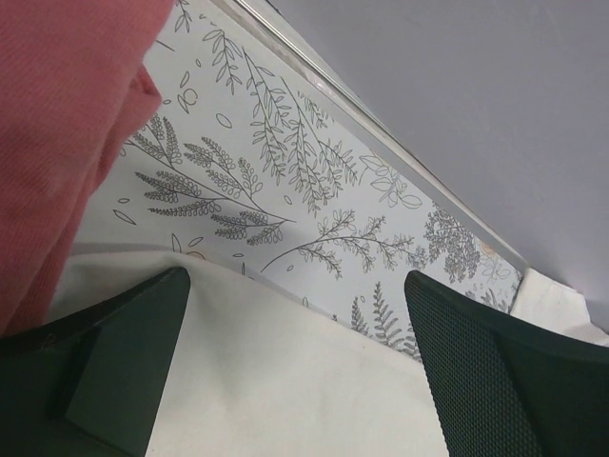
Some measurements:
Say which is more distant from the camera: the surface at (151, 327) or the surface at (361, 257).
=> Comparing how far the surface at (151, 327) and the surface at (361, 257) are from the camera, the farther is the surface at (361, 257).
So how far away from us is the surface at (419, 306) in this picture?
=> The z-distance from the camera to the surface at (419, 306) is 13.1 cm.
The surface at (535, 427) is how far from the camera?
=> The surface at (535, 427) is at a depth of 6.8 cm.
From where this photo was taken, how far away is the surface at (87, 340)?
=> The distance from the camera to the surface at (87, 340) is 8.0 cm.
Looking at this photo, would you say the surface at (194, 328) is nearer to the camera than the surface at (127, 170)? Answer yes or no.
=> No.
